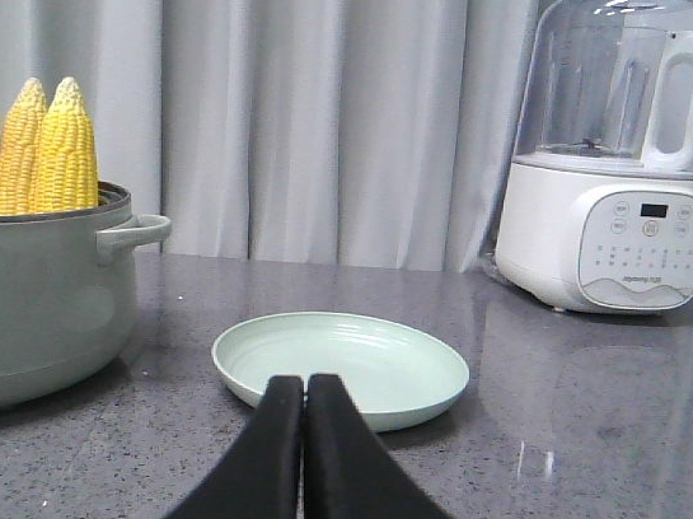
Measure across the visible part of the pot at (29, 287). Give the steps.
Actual span ~ 11.8 cm
Edge pixels: (17, 216), (48, 392)
Span in the image = sqrt((48 - 17)**2 + (392 - 216)**2) = 179 px
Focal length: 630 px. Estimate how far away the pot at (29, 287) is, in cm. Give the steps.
Distance from the camera = focal length * actual span / span in the image = 630 * 11.8 / 179 = 41.5 cm
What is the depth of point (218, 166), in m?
0.87
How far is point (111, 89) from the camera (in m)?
0.83
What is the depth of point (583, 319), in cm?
70.2
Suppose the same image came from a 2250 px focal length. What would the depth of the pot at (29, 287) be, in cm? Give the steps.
Distance from the camera = focal length * actual span / span in the image = 2250 * 11.8 / 179 = 148.3 cm
